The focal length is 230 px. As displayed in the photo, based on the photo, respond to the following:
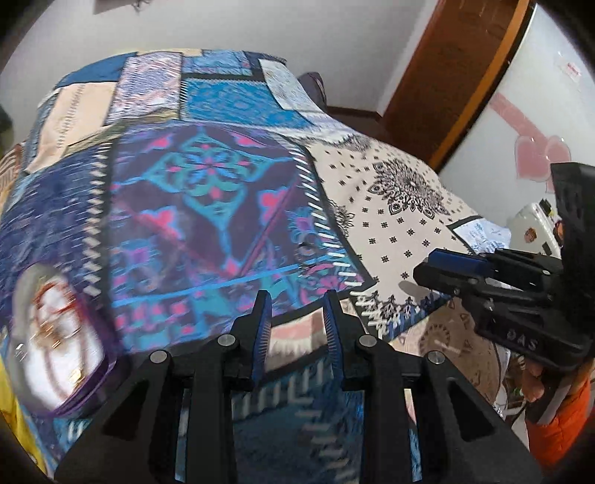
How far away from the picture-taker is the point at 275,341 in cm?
13.8

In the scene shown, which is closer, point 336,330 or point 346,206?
point 336,330

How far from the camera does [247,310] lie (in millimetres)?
147

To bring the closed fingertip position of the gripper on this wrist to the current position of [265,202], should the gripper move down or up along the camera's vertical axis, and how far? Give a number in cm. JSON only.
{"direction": "up", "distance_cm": 6.6}

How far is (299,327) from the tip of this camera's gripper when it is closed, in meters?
0.031

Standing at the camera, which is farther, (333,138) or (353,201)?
(333,138)

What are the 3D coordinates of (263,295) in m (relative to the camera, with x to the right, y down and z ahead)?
(-0.018, 0.028, 0.114)

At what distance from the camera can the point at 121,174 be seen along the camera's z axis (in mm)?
149

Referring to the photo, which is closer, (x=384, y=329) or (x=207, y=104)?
(x=384, y=329)

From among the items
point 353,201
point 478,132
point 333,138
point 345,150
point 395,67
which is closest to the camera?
point 353,201

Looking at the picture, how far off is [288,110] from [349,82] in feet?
4.883

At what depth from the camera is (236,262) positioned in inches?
6.39

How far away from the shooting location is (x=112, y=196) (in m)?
0.140

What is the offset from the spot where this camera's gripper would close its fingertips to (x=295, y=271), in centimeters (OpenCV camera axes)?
(-0.2, -1.0, 4.6)

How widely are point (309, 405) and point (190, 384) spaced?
0.271 feet

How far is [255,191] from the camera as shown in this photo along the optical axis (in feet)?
0.611

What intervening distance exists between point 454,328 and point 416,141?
75.18 inches

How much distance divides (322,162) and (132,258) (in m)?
0.200

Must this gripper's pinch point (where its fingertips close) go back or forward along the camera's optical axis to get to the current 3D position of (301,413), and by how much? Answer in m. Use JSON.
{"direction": "back", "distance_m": 0.023}

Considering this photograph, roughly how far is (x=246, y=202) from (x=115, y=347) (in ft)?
0.473

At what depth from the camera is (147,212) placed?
0.147 metres

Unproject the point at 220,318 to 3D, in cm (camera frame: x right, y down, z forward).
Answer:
(-5.1, 5.1, 13.7)

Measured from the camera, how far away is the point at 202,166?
0.177m

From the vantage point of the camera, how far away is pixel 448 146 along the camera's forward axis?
2.920 feet

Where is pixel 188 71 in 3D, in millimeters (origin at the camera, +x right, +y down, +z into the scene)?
(-272, -417, 402)

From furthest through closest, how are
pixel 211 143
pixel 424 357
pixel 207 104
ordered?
pixel 207 104, pixel 211 143, pixel 424 357

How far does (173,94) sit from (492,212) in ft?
4.053
